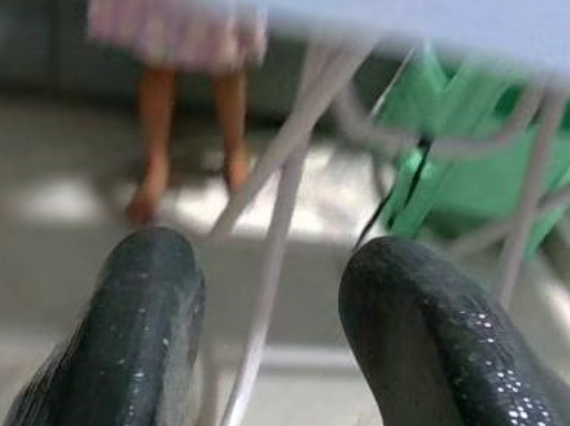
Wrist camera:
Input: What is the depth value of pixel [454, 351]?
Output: around 69 mm
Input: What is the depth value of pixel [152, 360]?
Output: around 64 mm
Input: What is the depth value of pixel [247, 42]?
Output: around 1031 mm
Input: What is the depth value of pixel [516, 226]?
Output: around 845 mm
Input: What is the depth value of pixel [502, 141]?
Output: around 802 mm
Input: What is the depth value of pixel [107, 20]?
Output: around 1030 mm
